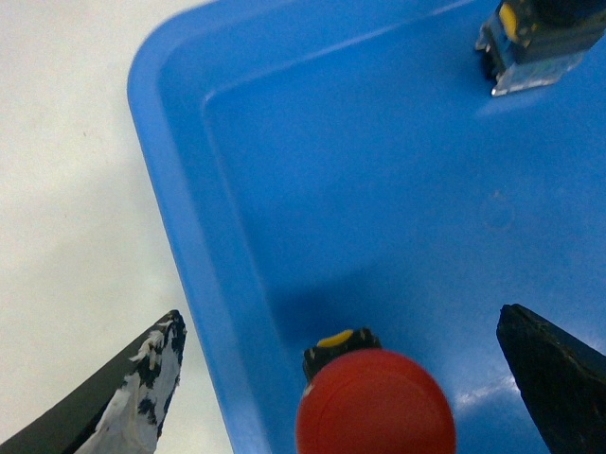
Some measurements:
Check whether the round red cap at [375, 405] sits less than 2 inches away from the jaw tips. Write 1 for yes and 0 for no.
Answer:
1
